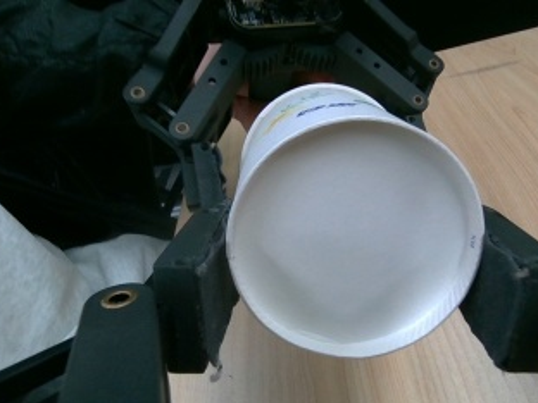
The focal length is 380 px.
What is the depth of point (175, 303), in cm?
6.8
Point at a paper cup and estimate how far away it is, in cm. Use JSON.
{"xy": [356, 221], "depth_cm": 7.8}
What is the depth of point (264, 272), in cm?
8.0
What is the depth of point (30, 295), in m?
0.249
